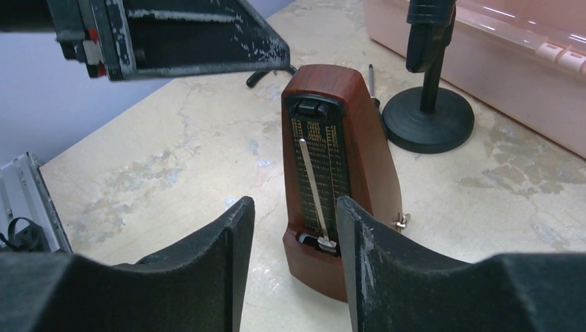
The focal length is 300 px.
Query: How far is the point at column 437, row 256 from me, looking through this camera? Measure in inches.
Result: Roughly 3.0 in from the viewpoint.
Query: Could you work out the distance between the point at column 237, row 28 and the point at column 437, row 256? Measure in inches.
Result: Best guess: 5.1 in.
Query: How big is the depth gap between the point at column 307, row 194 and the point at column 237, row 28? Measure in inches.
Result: 2.0 in, approximately.
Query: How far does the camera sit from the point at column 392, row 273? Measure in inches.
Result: Estimated at 2.5 in.
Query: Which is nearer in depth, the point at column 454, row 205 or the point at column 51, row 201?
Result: Should be the point at column 454, row 205.
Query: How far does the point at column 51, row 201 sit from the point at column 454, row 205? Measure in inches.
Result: I'd say 21.5 in.
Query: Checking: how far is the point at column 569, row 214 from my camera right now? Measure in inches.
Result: Maybe 10.9 in.
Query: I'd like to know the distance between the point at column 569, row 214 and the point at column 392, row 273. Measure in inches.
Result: It's about 12.5 in.
